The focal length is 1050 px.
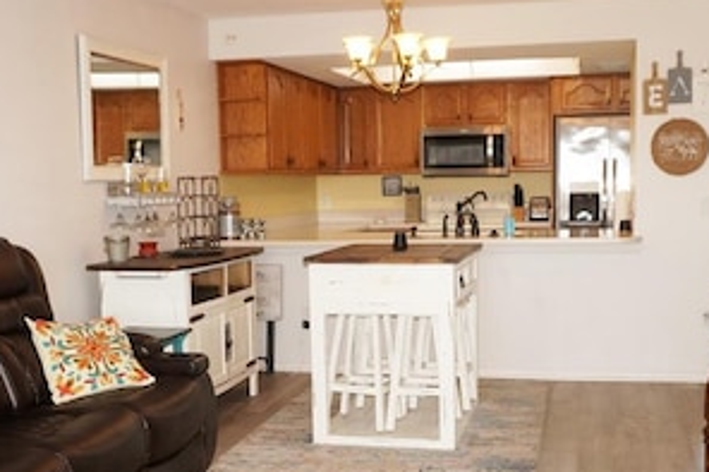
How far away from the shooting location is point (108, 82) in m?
5.72

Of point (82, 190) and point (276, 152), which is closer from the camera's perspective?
point (82, 190)

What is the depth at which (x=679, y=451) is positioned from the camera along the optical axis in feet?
16.1

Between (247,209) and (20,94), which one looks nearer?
(20,94)

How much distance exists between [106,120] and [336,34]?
6.40 feet

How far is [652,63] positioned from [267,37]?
98.6 inches

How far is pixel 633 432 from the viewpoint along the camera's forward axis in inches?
208

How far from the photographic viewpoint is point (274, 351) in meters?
7.19

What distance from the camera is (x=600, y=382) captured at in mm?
6669

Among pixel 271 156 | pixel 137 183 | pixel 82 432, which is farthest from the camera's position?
pixel 271 156

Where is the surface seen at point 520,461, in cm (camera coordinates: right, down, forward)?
(76, 103, 471)

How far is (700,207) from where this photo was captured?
6625 mm

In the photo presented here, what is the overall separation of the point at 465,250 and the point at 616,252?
5.16 ft

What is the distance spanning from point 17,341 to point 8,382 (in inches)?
9.2

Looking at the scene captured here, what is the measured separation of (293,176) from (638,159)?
10.2 feet

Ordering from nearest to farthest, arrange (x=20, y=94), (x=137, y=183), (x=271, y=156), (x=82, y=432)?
(x=82, y=432) → (x=20, y=94) → (x=137, y=183) → (x=271, y=156)

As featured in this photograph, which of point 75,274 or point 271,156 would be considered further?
point 271,156

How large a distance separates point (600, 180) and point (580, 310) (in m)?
2.00

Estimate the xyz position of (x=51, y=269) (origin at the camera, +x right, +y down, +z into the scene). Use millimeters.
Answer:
(-1503, 169, 5179)

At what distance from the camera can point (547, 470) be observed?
4562mm

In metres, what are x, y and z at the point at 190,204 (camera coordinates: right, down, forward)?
(-1.06, -0.19, 6.76)

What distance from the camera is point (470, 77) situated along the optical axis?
833 centimetres

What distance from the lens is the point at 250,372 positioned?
6.27 m
